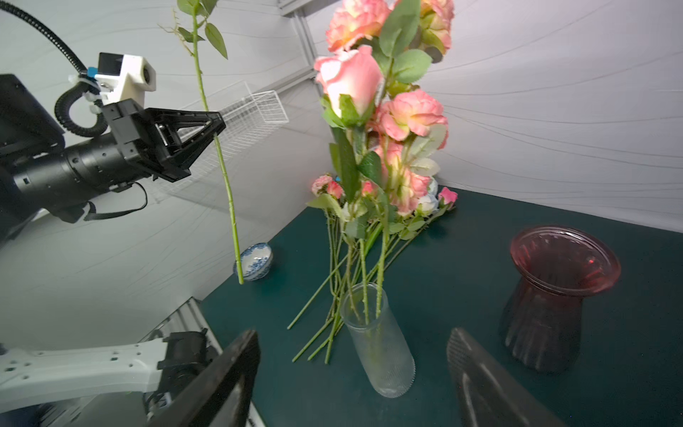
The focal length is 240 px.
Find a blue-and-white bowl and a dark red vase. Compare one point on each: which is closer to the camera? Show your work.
Blue-and-white bowl: pixel (254, 261), depth ≈ 74.3 cm
Dark red vase: pixel (554, 295), depth ≈ 28.7 cm
Comparison: 28.7 < 74.3
Closer to the camera: dark red vase
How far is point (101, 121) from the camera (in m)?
0.276
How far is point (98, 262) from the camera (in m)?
0.590
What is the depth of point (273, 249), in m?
0.798
